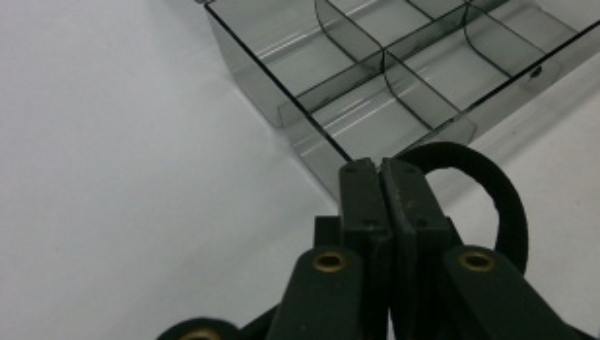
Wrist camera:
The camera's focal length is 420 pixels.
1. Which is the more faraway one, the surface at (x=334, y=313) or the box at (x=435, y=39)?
the box at (x=435, y=39)
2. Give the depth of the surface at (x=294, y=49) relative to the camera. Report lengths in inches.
9.4in
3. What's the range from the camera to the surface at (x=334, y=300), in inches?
2.4in
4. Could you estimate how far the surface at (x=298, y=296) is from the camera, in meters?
0.063m
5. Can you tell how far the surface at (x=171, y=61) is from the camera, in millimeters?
247mm
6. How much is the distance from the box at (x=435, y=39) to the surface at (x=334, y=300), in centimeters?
19.9cm
